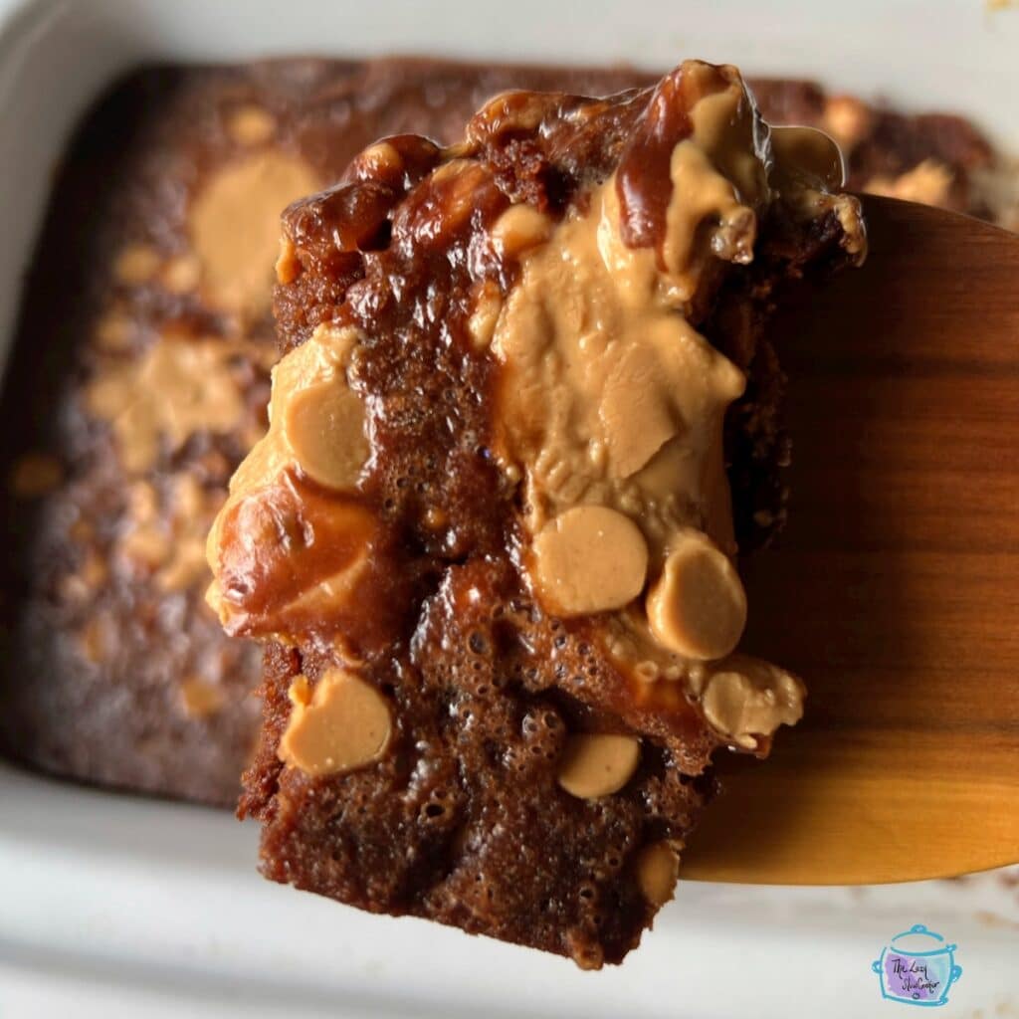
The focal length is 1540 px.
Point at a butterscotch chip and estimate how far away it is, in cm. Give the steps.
Location: (697, 600)
Edge pixels: (692, 529), (703, 660)
Span in pixels = √((703 − 692)² + (660 − 529)²) = 131 px
Actual span ≈ 1.1 cm
Depth = focal length × actual span / span in pixels = 1540 × 1.1 / 131 = 12.9 cm
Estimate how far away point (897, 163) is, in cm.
20.3
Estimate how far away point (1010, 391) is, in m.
0.16
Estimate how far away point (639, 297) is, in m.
0.13
